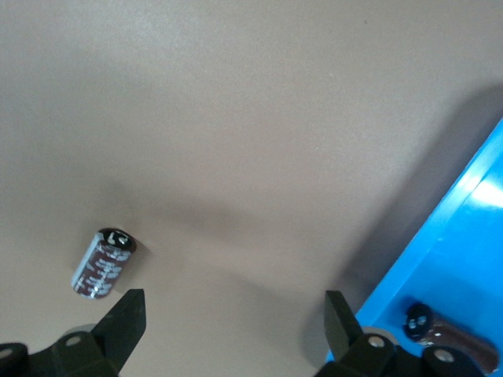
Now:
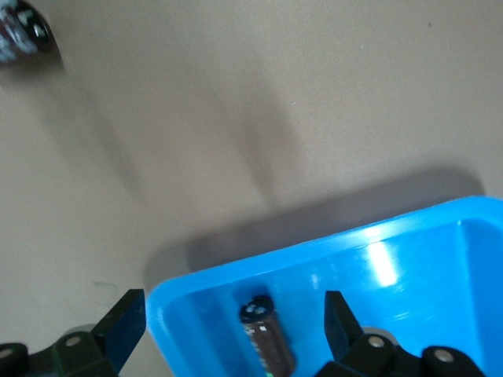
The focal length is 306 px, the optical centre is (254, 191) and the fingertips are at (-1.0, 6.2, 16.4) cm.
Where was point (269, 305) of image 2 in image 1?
[425, 311]
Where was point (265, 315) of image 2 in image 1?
[429, 322]
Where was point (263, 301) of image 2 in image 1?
[417, 310]
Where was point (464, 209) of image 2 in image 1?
out of view
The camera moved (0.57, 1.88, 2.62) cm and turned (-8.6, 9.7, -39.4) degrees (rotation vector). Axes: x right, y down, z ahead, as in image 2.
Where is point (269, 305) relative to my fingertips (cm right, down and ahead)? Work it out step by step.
Same point in image 1: (425, 311)
Lens distortion: small
Without the rotation = (425, 311) rotated by (8.6, -9.7, 39.4) degrees = (272, 314)
Shift in y = 314 − 305 = 9 px, too small to triangulate
Depth ≈ 23.1 cm
Right of the camera = (x − centre x) × depth / focal length = (269 − 254) × 23.1 / 306 = 1.1 cm
Down from the camera = (y − centre y) × depth / focal length = (305 − 191) × 23.1 / 306 = 8.6 cm
Offset = (right, down, depth) − fingertips = (1.1, 8.6, 23.1) − (-1.0, 6.2, 16.4) = (2.1, 2.4, 6.7) cm
If I closed now, would that point be between the fingertips? no
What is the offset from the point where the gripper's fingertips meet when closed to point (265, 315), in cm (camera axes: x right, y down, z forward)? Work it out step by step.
Same point in image 1: (429, 322)
Lens distortion: small
Without the rotation = (429, 322) rotated by (8.6, -9.7, 39.4) degrees = (269, 323)
Shift in y = 323 − 315 = 8 px, too small to triangulate
Depth ≈ 22.4 cm
Right of the camera = (x − centre x) × depth / focal length = (265 − 254) × 22.4 / 306 = 0.8 cm
Down from the camera = (y − centre y) × depth / focal length = (315 − 191) × 22.4 / 306 = 9.1 cm
Offset = (right, down, depth) − fingertips = (0.8, 9.1, 22.4) − (-1.0, 6.2, 16.4) = (1.8, 2.9, 6.0) cm
If I closed now, would that point be between the fingertips? no
